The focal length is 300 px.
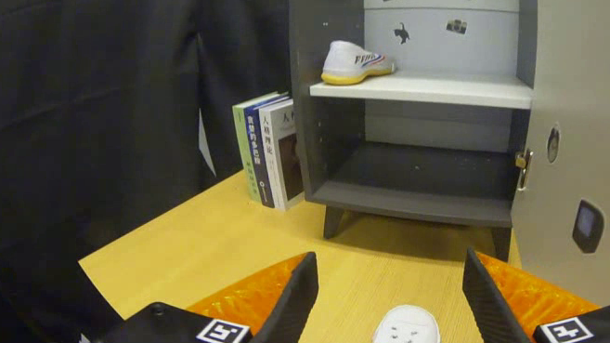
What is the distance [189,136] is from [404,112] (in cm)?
75.5

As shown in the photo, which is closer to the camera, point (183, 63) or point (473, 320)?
point (473, 320)

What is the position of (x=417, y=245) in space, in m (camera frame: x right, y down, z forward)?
(0.179, 0.147, 0.473)

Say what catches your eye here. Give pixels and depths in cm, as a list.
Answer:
- shoe cabinet [323,24]: 44.6 cm
- wooden tabletop [184,257]: 52.3 cm

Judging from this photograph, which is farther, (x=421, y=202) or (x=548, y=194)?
(x=421, y=202)

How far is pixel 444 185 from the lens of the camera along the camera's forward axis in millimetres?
447

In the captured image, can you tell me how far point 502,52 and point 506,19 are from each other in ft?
0.279

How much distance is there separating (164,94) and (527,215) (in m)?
1.051

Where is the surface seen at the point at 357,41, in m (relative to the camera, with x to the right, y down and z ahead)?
(0.099, -0.313, 0.580)

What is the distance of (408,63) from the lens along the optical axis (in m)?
0.587

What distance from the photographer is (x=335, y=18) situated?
476 mm

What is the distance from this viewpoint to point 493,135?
537 millimetres

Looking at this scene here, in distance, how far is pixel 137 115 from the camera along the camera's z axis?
90.0 cm

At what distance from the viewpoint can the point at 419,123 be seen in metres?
0.608

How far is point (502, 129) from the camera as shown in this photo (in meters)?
0.522

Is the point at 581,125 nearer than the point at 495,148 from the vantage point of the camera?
Yes

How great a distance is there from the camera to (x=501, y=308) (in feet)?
0.271

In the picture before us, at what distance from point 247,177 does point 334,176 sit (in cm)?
22.1
